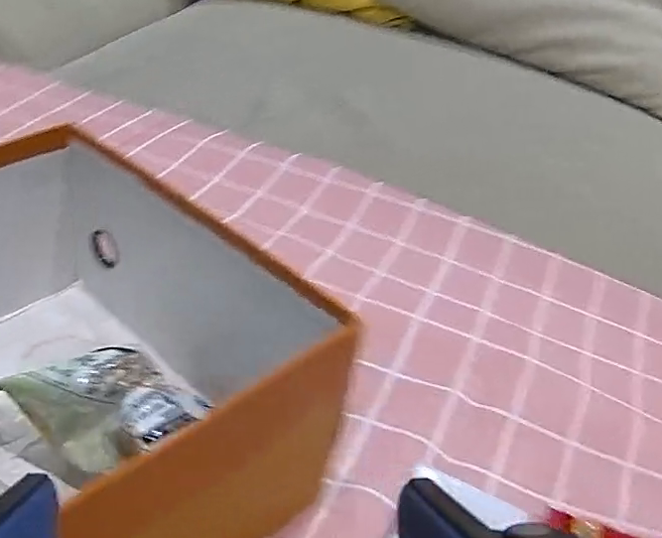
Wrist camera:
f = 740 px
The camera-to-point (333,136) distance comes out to 67 cm.
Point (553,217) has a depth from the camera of 62 cm.
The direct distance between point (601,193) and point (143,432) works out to 53 cm.
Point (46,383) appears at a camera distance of 30 cm.
